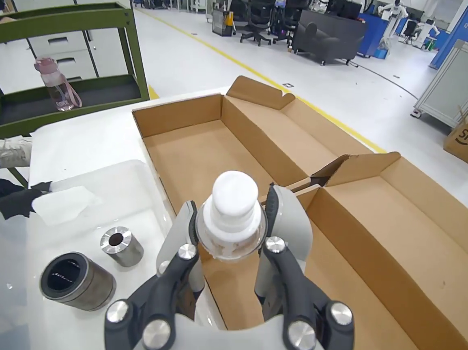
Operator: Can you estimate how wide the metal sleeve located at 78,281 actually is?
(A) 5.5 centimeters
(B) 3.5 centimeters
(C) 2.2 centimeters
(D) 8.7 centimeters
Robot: (A) 5.5 centimeters
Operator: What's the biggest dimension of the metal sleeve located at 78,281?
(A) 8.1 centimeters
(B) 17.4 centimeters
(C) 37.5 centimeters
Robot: (A) 8.1 centimeters
